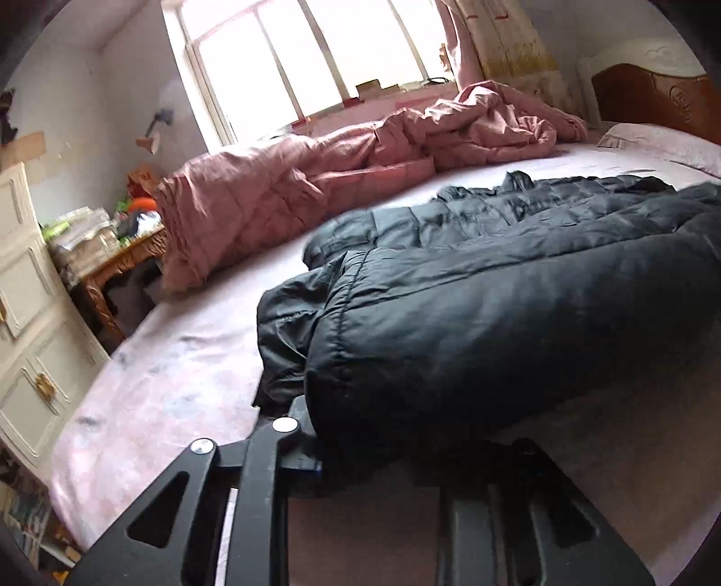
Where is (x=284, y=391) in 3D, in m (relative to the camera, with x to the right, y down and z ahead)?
(-0.036, 0.044, 0.127)

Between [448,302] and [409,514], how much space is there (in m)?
0.092

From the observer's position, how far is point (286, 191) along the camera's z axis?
1.915ft

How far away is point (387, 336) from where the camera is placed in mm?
74

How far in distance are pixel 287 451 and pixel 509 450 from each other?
0.064 meters

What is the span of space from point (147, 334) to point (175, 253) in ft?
0.607

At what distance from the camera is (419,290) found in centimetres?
8.3

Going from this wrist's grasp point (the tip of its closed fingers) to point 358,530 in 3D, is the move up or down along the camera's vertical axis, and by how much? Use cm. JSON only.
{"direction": "down", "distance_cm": 6.6}

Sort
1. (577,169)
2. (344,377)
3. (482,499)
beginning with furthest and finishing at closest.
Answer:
(577,169), (344,377), (482,499)

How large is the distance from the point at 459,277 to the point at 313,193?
579 mm

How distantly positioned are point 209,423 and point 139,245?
110.4 centimetres

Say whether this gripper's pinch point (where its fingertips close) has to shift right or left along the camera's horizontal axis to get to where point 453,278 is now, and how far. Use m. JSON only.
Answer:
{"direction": "right", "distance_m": 0.030}

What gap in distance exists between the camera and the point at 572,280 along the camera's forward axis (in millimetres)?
64

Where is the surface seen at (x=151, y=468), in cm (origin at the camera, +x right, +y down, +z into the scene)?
(-16.4, 13.2, 14.2)

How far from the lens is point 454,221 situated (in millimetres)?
271

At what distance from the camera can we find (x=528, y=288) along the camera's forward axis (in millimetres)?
68

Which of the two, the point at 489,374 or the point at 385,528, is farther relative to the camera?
the point at 385,528

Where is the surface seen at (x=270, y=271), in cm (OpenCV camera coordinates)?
(-15.2, -5.1, 45.6)

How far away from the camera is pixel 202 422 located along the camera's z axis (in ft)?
0.598

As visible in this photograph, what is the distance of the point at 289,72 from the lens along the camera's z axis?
3.661 ft

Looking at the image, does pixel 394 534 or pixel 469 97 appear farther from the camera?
pixel 469 97

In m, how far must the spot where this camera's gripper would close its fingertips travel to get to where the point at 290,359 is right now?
0.034

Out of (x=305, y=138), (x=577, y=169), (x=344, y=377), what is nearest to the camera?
(x=344, y=377)

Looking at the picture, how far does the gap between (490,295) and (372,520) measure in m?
0.105

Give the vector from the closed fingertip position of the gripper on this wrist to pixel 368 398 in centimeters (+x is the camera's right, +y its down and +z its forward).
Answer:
(0.3, -0.9, -6.1)

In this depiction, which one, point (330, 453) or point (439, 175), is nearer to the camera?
point (330, 453)

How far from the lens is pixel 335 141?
0.687 metres
